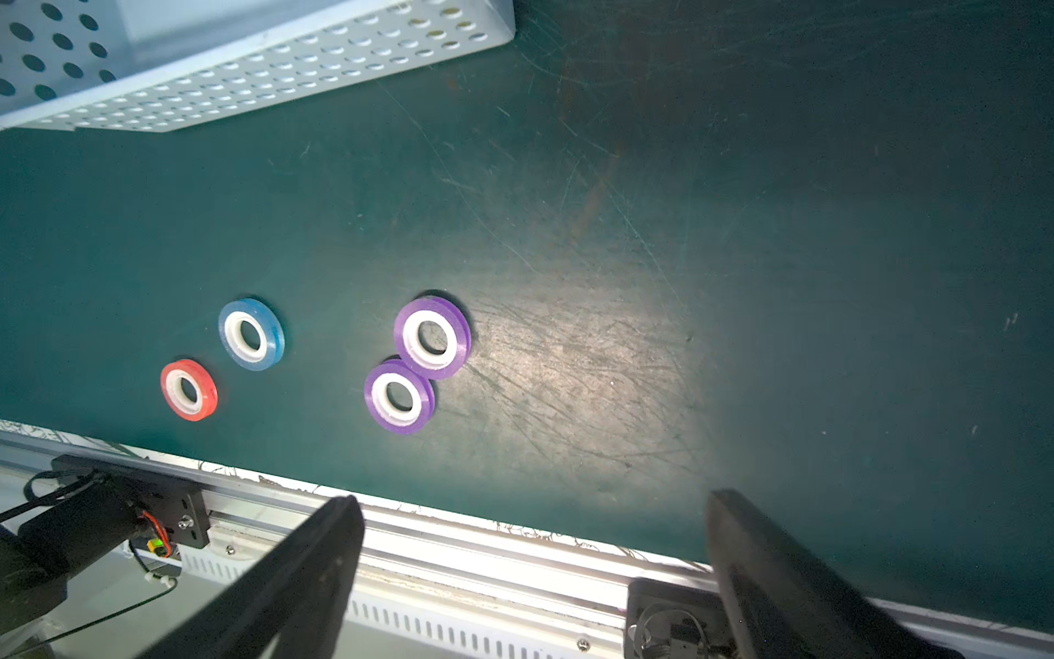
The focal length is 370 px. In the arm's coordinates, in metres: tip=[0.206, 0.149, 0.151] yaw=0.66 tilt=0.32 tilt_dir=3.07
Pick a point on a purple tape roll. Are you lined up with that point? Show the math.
Purple tape roll: at (437, 310)
Spot straight below the gripper: (583, 344)
Offset right in the picture ≈ -0.095 m
Offset up in the picture ≈ 0.017 m
Picture right, in the arm's axes = (cos(yaw), sin(yaw)) = (cos(0.66), sin(0.66)) = (0.790, 0.613)
Picture up, in the arm's axes = (-sin(yaw), cos(yaw)) = (-0.613, 0.790)
Move = offset right · picture right + offset up · picture up = -0.095 · (0.790, 0.613) + 0.017 · (-0.613, 0.790) = (-0.085, -0.045) m
New position = tip + move = (0.206, 0.149) + (-0.085, -0.045) = (0.121, 0.104) m
Distance to move = √((-0.085)² + (-0.045)²) = 0.096 m
Lined up (within 0.02 m)? 0.096 ≥ 0.02, so no
